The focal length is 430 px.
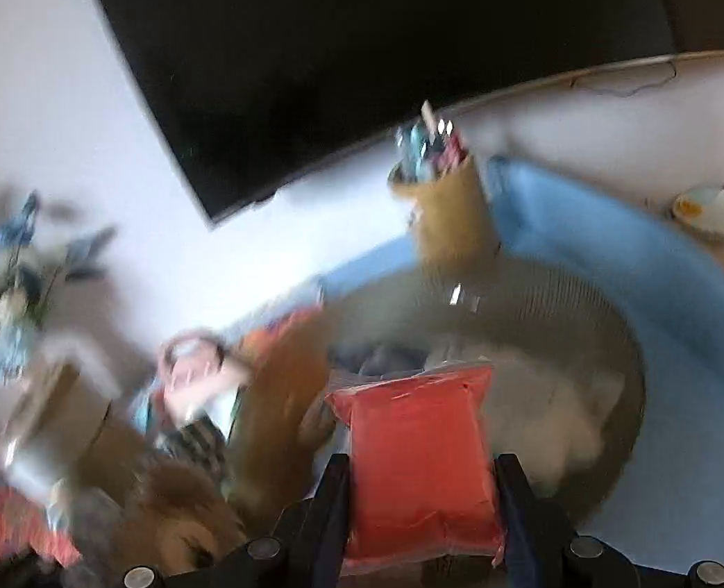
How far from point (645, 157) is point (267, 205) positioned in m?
0.643

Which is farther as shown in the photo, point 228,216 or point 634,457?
point 228,216

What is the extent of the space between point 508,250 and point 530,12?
29.9 centimetres

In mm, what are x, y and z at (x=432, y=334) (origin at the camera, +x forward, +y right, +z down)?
(344, 58, 33)

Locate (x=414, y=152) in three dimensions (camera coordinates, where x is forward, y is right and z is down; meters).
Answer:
(0.440, 0.053, -0.153)

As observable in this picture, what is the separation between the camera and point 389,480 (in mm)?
102

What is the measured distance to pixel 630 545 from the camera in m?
0.177

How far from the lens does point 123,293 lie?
0.566 m

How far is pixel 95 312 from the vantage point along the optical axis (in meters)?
0.566

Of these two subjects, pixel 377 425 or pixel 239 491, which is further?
pixel 239 491

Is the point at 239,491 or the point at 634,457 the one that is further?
the point at 239,491

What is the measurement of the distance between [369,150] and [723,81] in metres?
0.740

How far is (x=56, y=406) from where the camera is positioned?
0.155 m

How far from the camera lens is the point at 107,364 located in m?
0.606

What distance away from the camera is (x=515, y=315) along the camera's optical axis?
30.6 centimetres

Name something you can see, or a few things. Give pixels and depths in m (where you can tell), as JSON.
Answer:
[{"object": "blue table", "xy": [692, 296], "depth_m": 0.252}, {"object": "bear", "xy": [185, 525]}, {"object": "dark TV", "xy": [414, 4], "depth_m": 0.379}, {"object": "yellow pen cup", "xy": [449, 212], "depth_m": 0.426}, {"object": "red soft packet", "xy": [421, 455], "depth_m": 0.106}]

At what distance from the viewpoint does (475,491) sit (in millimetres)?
95

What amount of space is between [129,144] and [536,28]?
518mm
